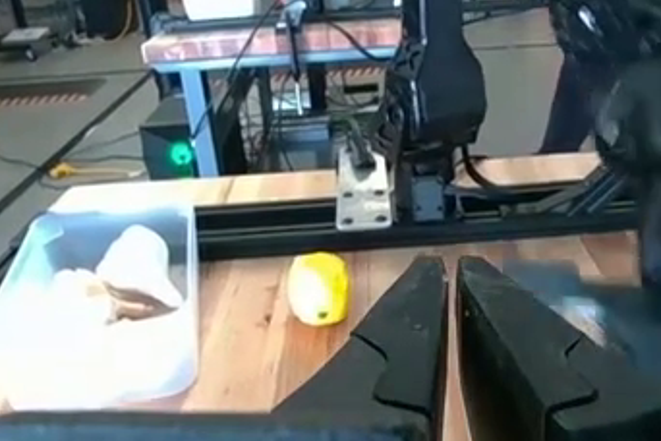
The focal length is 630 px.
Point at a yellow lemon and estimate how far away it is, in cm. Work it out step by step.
Location: (319, 283)
Edges: (318, 254), (318, 325)
Apparent size = 325 - 254 = 71 px
Real size ≈ 5.2 cm
Depth = focal length · real size / apparent size = 630 · 5.2 / 71 = 46.1 cm
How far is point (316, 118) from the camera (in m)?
2.671
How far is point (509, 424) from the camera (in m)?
0.072
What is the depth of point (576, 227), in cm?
56.4
